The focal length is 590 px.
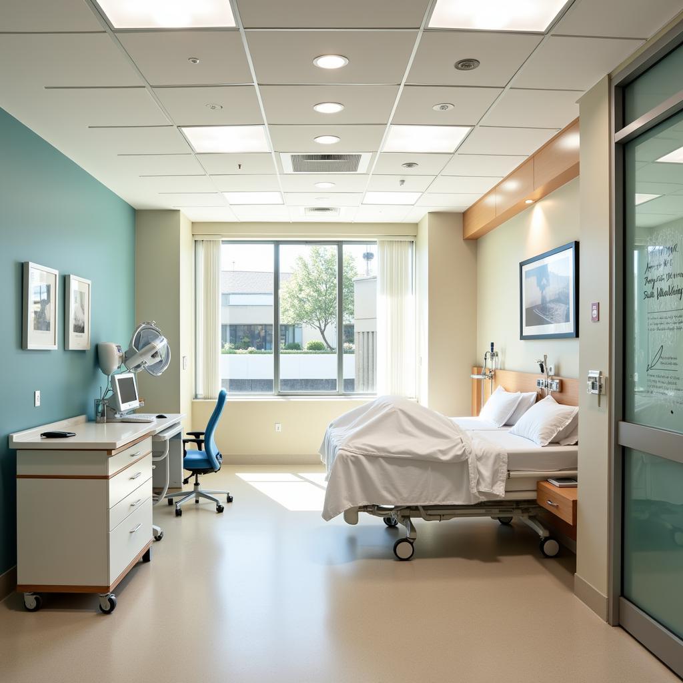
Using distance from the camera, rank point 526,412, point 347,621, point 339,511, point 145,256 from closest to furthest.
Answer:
point 347,621
point 339,511
point 526,412
point 145,256

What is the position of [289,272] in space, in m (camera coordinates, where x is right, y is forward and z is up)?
(-0.65, 7.34, 0.86)

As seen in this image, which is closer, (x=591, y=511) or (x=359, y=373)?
(x=591, y=511)

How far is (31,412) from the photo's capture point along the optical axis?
376 cm

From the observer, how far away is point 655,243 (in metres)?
2.73

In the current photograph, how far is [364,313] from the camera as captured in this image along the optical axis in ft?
23.9

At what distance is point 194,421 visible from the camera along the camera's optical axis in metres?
6.89

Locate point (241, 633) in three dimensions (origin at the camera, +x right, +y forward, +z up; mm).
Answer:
(-486, 2867, -1427)

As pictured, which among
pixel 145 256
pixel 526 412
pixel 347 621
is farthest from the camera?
pixel 145 256

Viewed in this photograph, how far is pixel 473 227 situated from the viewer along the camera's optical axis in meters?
6.06

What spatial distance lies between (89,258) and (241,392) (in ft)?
9.38

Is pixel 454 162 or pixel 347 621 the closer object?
pixel 347 621

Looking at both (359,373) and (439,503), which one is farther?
(359,373)

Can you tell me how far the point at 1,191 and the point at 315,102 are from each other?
6.30ft

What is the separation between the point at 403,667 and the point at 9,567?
7.87 feet

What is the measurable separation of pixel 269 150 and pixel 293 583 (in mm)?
3020

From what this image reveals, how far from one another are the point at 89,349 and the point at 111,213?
144 cm

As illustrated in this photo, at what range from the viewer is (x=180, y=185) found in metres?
5.33

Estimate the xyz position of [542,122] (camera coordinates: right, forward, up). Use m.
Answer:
(1.30, 3.81, 1.42)

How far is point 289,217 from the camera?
6.73m

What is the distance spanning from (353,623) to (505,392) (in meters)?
2.80

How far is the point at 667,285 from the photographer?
2633 millimetres

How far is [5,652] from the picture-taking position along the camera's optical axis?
2707 millimetres
